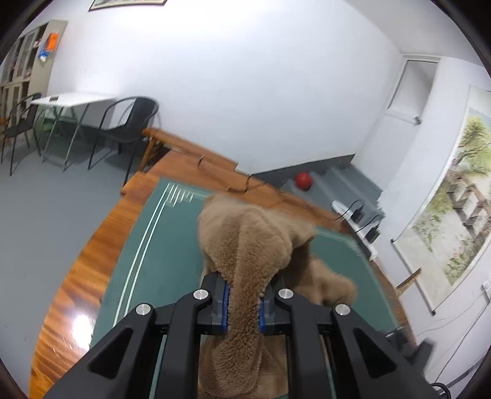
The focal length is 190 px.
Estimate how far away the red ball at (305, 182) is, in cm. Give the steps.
Physical size: about 20.9 cm
Edge pixels: (297, 174), (310, 187)
Size in the image = sqrt((310 - 297)^2 + (187 - 174)^2) = 18 px
Depth = focal length * physical size / size in the image = 190 * 20.9 / 18 = 220.6 cm
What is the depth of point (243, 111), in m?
1.717
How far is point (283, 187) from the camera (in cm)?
218.5
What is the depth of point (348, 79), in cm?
149.6
